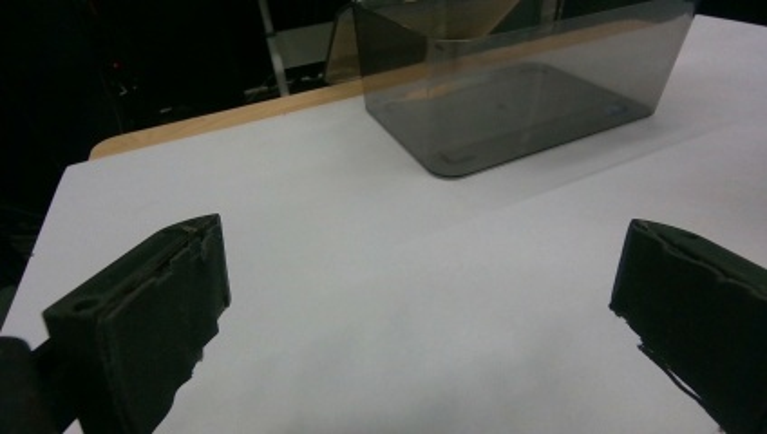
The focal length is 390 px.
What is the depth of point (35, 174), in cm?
113.4
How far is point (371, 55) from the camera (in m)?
0.327
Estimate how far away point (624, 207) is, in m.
0.255
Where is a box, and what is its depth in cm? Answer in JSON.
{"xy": [501, 76], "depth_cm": 25.3}
